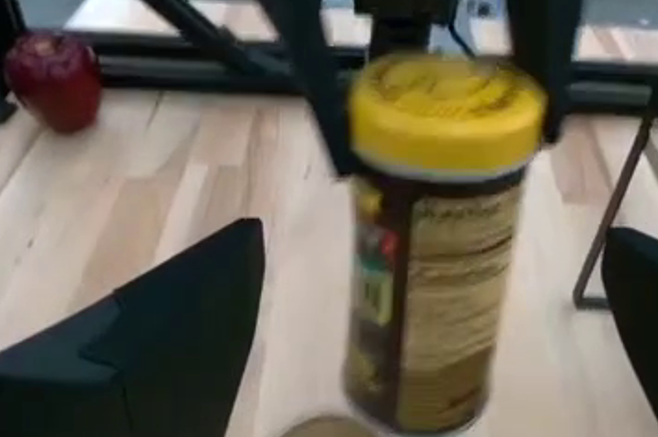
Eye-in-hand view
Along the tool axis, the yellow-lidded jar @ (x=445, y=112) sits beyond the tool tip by 4 cm.
